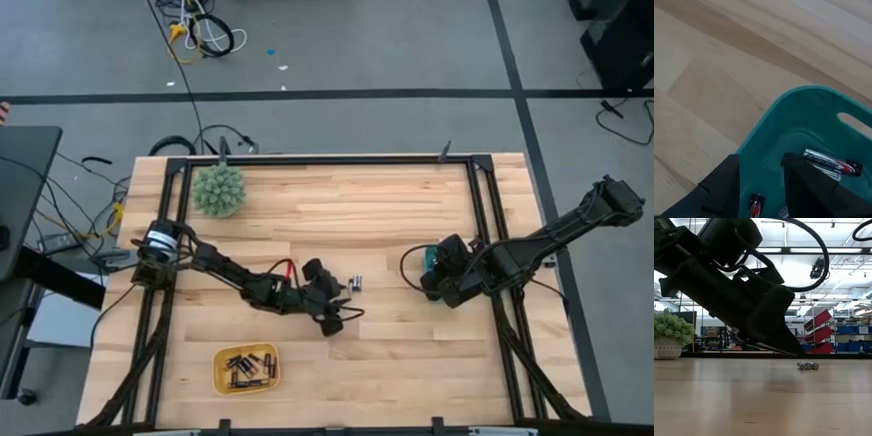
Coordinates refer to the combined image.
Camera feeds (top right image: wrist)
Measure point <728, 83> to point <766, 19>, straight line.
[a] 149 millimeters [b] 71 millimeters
[b] 71 millimeters
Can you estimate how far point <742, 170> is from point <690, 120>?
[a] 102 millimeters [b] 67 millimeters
[b] 67 millimeters
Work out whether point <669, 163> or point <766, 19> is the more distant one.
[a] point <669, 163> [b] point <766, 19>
[b] point <766, 19>
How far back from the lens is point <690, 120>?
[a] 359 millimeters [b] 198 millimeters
[b] 198 millimeters
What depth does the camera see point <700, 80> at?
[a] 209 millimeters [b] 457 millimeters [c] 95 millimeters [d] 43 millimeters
[a] 209 millimeters
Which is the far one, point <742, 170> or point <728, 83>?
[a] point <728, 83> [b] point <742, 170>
[a] point <728, 83>
